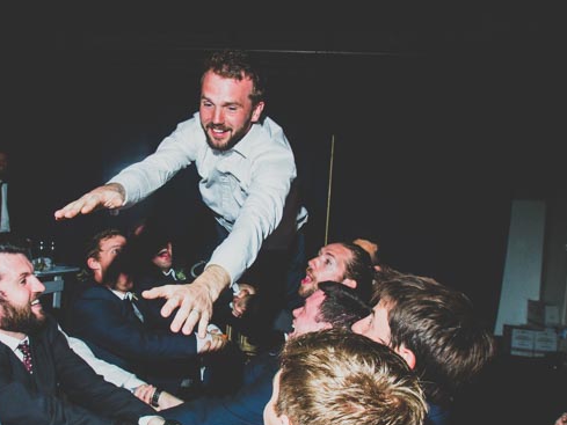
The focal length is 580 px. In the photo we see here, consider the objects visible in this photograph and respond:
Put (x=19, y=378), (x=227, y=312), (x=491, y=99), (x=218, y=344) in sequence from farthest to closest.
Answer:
(x=491, y=99) > (x=227, y=312) > (x=218, y=344) > (x=19, y=378)

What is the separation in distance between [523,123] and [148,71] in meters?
3.81

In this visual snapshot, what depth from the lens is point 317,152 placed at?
6036 mm

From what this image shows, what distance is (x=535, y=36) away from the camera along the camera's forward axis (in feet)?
18.9

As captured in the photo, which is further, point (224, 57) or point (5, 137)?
point (5, 137)

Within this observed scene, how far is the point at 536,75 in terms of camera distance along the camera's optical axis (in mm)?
5843

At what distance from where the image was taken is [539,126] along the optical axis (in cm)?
657

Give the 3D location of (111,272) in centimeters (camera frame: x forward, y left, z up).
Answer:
(370, 113, -40)

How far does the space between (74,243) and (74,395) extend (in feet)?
14.8

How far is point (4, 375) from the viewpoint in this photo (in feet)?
7.13

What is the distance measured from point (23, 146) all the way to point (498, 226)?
5.44 m

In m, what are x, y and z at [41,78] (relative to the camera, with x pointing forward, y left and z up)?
(6.54, 2.83, 1.57)

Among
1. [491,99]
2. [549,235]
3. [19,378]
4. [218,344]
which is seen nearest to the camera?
[19,378]

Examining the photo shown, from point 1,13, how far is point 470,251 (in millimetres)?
5407

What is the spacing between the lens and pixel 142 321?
386 centimetres

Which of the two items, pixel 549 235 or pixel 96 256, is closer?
pixel 96 256

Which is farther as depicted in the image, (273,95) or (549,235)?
(549,235)

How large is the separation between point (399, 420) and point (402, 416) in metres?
0.02

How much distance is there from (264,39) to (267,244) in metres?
3.58

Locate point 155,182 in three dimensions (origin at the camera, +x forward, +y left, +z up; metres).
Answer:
(2.55, 0.58, 0.13)

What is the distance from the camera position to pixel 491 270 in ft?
19.9

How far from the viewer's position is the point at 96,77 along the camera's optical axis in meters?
6.11

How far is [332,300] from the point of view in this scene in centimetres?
256
